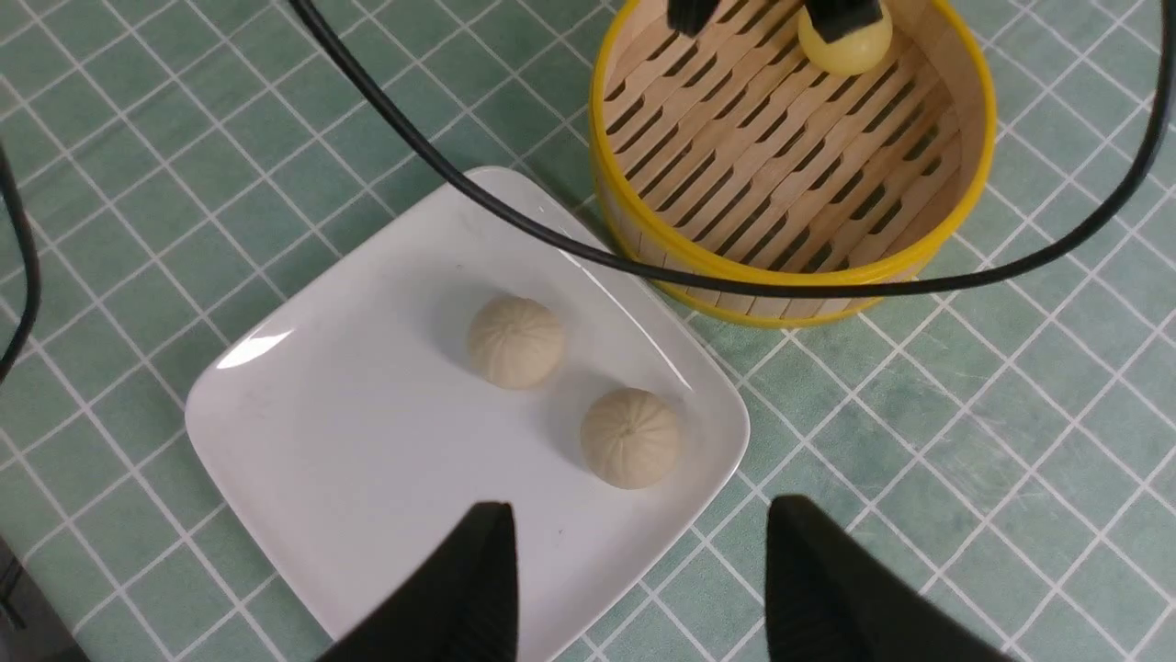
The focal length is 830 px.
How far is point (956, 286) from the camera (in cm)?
45.8
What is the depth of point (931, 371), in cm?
48.1
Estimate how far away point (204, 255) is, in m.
0.502
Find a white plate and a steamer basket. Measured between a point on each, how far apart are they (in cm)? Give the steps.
White plate: at (356, 439), depth ≈ 46.4 cm
Steamer basket: at (790, 176), depth ≈ 49.1 cm
Gap across the image ≈ 29.0 cm
Depth gap = 49.1 - 46.4 = 2.7 cm
Distance = √(gap across the image² + depth gap²) = √(29.0² + 2.7²) = 29.1 cm
